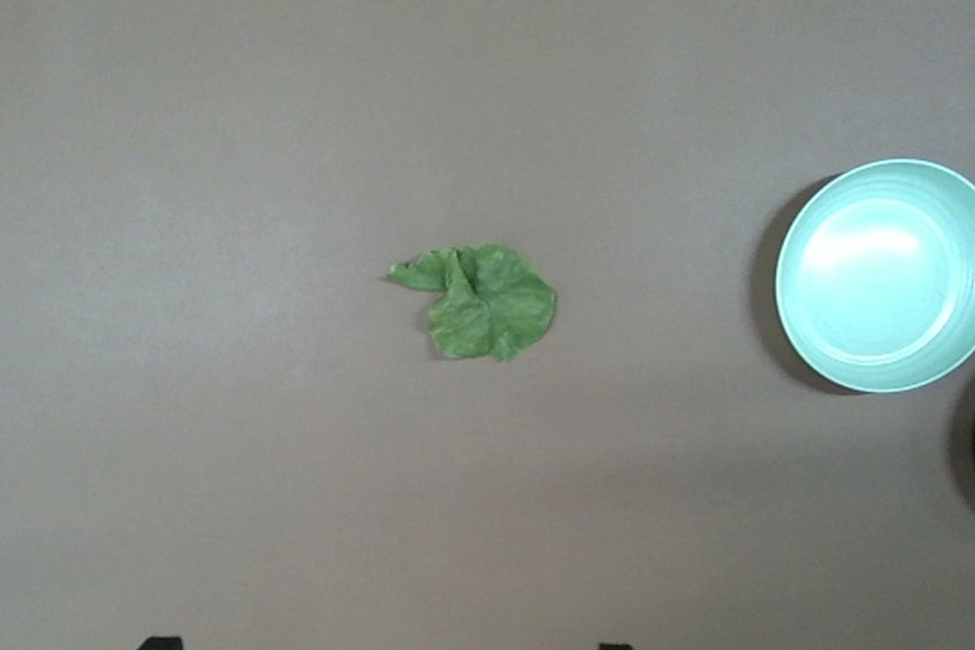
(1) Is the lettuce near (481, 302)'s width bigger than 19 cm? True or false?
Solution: False.
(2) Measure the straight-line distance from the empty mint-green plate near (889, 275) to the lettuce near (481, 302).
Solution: 37 cm.
